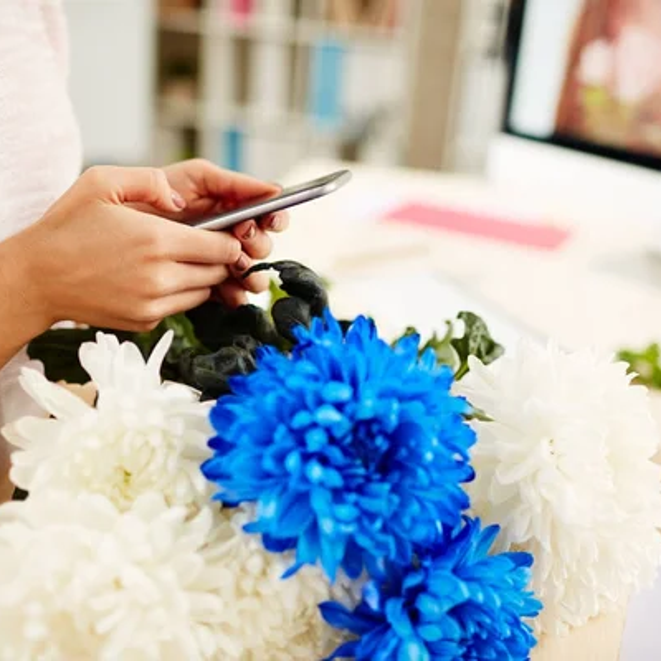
Give me the width of the blue chrysanthemum at pixel (346, 448), please. Report lengths in cm.
Answer:
12.9 centimeters.
